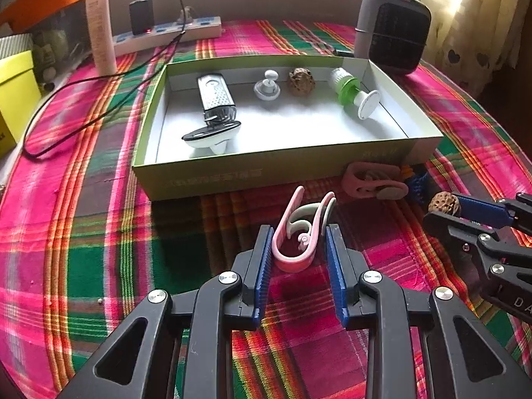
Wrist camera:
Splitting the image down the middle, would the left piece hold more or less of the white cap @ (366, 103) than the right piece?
Less.

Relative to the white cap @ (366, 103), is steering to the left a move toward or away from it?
Away from.

